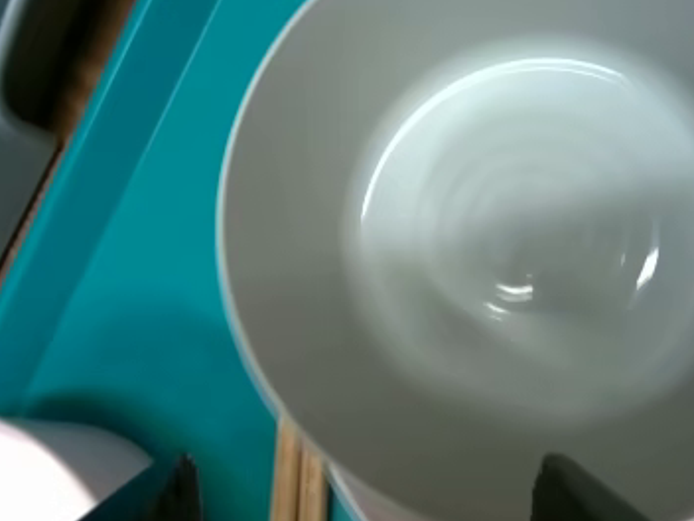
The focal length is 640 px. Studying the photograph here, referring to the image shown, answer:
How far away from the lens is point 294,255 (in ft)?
0.507

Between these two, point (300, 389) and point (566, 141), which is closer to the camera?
point (300, 389)

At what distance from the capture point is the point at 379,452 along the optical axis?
13.4 centimetres

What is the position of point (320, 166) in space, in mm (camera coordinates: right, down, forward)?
(-6, -23, 159)

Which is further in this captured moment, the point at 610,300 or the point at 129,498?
the point at 610,300

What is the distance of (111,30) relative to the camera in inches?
8.33

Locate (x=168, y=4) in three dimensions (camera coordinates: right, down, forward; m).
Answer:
(-0.054, -0.078, 0.195)

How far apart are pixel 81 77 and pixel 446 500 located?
17.7 centimetres

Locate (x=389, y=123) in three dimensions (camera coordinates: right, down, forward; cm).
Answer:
(1.1, -3.6, 16.8)

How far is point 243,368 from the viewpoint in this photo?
0.621 ft

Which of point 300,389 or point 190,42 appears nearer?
point 300,389

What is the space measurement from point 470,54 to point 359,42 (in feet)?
0.111

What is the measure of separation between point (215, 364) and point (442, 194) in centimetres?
8.4

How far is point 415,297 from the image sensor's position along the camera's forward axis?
16.7 cm

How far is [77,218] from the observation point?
20.6 cm

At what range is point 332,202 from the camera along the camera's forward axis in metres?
0.166

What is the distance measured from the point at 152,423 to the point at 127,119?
9.5cm

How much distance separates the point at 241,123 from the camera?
134mm

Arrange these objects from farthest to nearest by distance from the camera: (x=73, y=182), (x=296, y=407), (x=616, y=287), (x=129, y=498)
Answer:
(x=73, y=182) → (x=616, y=287) → (x=296, y=407) → (x=129, y=498)

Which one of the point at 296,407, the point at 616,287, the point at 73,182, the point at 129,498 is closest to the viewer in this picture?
the point at 129,498

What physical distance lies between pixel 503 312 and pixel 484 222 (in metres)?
0.024

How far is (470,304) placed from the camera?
16.4 cm

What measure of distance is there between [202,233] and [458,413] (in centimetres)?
9.5
